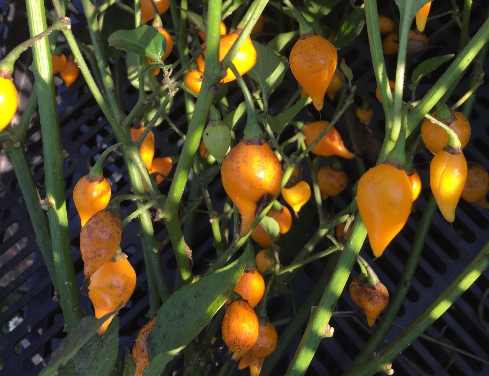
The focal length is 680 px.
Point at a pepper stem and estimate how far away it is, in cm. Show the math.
Position in the image: (100, 161)
Opposite edges: (91, 177), (117, 142)
Apparent size = √((117 - 91)² + (177 - 142)²) = 44 px
Real size ≈ 1.6 cm
Distance from the camera = focal length × real size / apparent size = 680 × 1.6 / 44 = 24.7 cm
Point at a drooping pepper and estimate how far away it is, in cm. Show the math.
Position in the image: (251, 178)
Opposite edges: (245, 234), (253, 138)
Apparent size = √((253 - 245)² + (234 - 138)²) = 96 px
Real size ≈ 2.9 cm
Distance from the camera = focal length × real size / apparent size = 680 × 2.9 / 96 = 20.5 cm
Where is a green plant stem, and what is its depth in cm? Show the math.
Position in the image: (399, 289)
Opposite edges: (350, 373), (436, 202)
Apparent size = √((436 - 350)² + (373 - 202)²) = 191 px
Real size ≈ 8.6 cm
Distance from the camera = focal length × real size / apparent size = 680 × 8.6 / 191 = 30.6 cm
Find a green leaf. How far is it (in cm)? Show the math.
Position in the image: (190, 314)
Opposite edges: (143, 373), (246, 251)
Apparent size = √((246 - 143)² + (373 - 251)²) = 160 px
Real size ≈ 5.2 cm
Distance from the camera = focal length × real size / apparent size = 680 × 5.2 / 160 = 22.1 cm
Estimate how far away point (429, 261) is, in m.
0.352
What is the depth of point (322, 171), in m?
0.334
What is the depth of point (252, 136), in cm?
20.3
